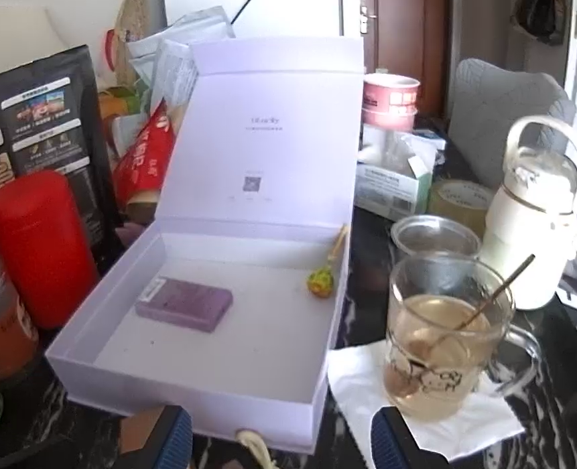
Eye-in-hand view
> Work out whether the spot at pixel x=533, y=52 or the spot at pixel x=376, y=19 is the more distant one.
the spot at pixel x=376, y=19
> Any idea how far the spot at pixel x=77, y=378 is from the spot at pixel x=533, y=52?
8.6 feet
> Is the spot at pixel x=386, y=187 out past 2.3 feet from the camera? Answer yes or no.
no
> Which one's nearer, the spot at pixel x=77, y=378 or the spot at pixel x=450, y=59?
the spot at pixel x=77, y=378
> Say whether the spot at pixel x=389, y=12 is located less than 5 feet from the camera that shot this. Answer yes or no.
no
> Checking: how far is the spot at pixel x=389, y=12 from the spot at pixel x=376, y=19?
0.5 feet
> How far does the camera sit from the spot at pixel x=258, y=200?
1.5 feet
